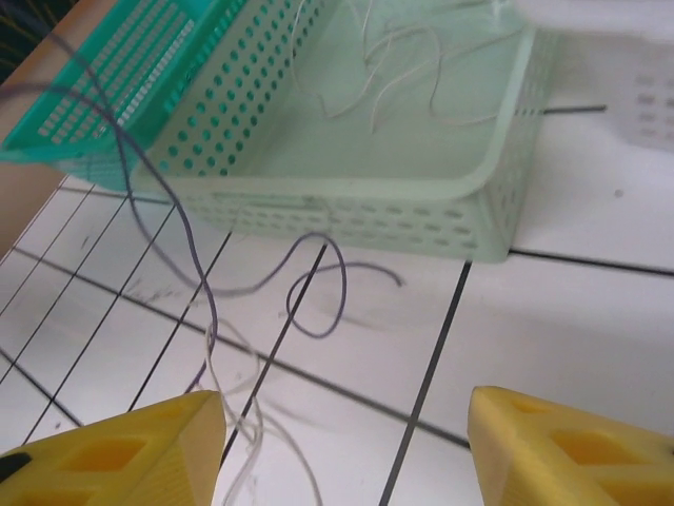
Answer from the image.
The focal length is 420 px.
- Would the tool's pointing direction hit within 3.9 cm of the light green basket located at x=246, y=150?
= no
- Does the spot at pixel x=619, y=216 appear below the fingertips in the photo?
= no
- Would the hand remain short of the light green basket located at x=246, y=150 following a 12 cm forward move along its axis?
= yes
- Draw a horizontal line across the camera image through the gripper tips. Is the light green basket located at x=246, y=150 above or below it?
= above
